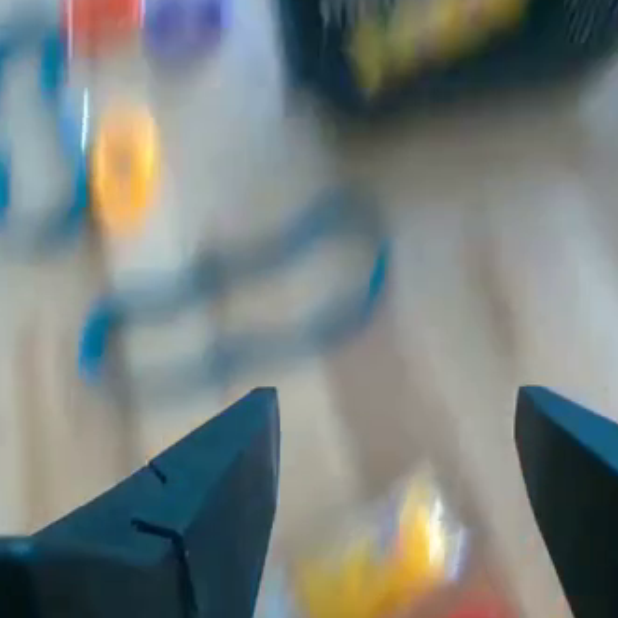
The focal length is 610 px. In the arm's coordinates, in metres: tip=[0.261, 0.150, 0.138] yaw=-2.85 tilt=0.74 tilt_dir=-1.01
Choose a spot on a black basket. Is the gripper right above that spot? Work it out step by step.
Black basket: pixel (583, 14)
Going straight down, the gripper lands at: (462, 470)
Offset right in the image ≈ 0.071 m
Offset up in the image ≈ 0.209 m
Image right, in the arm's axes = (cos(yaw), sin(yaw)) = (cos(-2.85), sin(-2.85)) = (-0.958, -0.287)
Image up, in the arm's axes = (-sin(yaw), cos(yaw)) = (0.287, -0.958)
Move = offset right * image right + offset up * image up = 0.071 * (-0.958, -0.287) + 0.209 * (0.287, -0.958) = (-0.008, -0.221) m
New position = tip + move = (0.261, 0.150) + (-0.008, -0.221) = (0.253, -0.071) m
Length of the move = sqrt((-0.008)^2 + (-0.221)^2) = 0.221 m
Lined up (within 0.02 m)? 0.221 >= 0.02, so no
